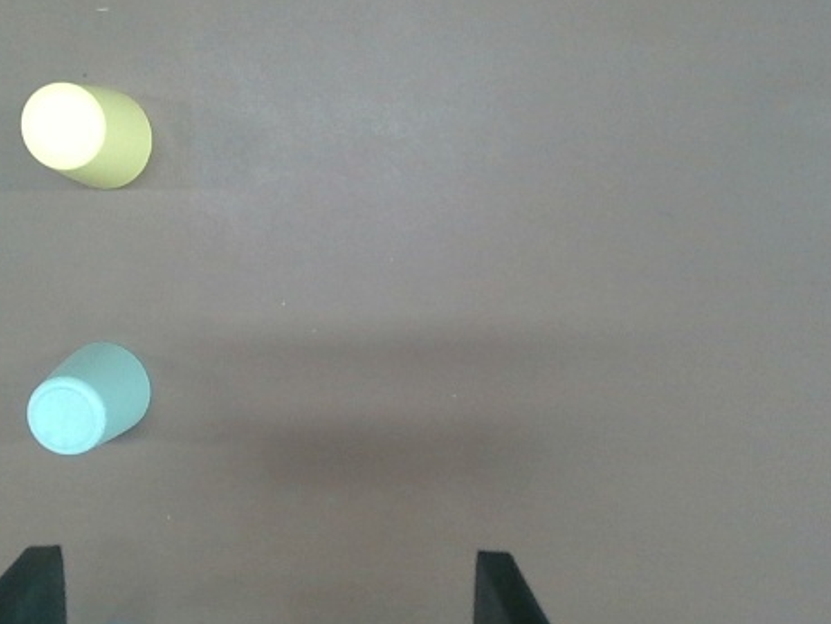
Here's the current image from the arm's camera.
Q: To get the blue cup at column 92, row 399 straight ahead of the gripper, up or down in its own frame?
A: Down.
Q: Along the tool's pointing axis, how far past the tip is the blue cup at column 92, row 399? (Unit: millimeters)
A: ~315 millimeters.
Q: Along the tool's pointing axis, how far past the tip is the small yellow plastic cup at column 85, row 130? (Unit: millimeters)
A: ~297 millimeters.
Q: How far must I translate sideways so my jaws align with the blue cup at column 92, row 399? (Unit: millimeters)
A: Left 145 millimeters.
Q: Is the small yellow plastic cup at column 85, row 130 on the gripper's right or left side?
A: Left.
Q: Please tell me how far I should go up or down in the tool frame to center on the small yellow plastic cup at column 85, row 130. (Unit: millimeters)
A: Up 142 millimeters.
